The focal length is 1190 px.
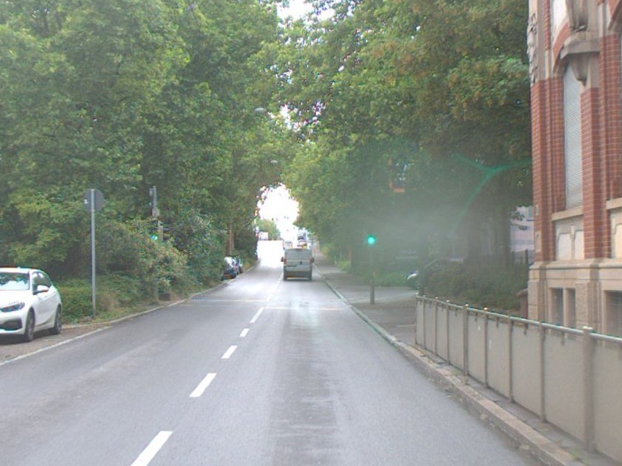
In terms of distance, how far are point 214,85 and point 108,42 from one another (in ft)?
90.2

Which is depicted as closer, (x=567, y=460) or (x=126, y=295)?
(x=567, y=460)

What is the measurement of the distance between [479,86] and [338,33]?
1919cm

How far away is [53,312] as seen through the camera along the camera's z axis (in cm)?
2603

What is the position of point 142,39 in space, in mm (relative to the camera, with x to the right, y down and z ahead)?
(-4661, -5097, 33152)

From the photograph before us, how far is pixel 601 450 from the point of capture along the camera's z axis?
361 inches

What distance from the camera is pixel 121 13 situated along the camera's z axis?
30.0 m

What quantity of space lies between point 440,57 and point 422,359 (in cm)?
1113

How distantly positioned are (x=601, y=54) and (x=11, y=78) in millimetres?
16307

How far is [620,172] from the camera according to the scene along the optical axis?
17.5m

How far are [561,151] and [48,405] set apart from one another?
38.0 ft

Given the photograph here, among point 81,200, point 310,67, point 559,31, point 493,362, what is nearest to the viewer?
point 493,362

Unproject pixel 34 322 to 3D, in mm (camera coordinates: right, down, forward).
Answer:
(-5627, 1730, 24164)

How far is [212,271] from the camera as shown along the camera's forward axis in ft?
208

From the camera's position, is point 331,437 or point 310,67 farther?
point 310,67

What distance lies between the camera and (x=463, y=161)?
37.4 metres

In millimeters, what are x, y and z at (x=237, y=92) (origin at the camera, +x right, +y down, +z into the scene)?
(-3536, -6466, 57469)

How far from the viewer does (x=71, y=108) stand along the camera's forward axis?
34.5 m

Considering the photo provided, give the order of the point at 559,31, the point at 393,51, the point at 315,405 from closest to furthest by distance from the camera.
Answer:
the point at 315,405, the point at 559,31, the point at 393,51

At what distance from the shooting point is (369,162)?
148 feet

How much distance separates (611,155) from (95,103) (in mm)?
18774

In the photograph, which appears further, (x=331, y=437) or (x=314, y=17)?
(x=314, y=17)

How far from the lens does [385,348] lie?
22.3m
